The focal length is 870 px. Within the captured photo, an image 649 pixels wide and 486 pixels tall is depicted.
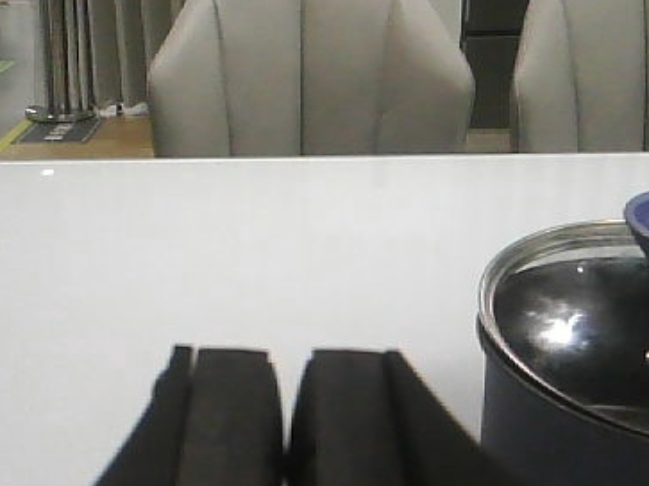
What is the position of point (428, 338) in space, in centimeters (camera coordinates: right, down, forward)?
(6.5, 6.0, 55.9)

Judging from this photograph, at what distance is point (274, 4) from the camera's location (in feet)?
4.429

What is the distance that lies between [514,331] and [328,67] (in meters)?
1.040

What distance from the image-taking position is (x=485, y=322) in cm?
37.8

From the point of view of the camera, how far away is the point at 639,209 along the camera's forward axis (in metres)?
0.376

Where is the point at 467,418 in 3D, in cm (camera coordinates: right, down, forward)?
(7.6, 9.4, 47.8)

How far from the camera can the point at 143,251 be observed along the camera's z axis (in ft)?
2.239

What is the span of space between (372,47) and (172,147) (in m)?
0.345

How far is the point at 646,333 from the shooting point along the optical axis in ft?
1.177

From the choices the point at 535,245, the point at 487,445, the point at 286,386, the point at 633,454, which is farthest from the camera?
the point at 286,386

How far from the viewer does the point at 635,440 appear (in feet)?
1.023

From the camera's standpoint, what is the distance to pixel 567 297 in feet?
1.284

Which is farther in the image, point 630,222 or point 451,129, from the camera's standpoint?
point 451,129

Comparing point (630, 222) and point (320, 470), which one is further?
point (630, 222)

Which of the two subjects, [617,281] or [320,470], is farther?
[617,281]

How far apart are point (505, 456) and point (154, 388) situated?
0.288 meters

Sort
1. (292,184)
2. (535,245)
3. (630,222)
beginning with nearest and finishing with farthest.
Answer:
(630,222), (535,245), (292,184)

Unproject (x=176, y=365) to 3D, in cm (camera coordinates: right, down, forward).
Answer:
(-1.9, 1.5, 11.1)

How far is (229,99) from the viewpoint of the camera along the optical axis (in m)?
1.340

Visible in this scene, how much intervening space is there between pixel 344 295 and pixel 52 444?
0.232m

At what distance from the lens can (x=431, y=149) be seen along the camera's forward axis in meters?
1.312

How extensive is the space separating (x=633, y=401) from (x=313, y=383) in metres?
0.250

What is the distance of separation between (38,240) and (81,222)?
4.4cm
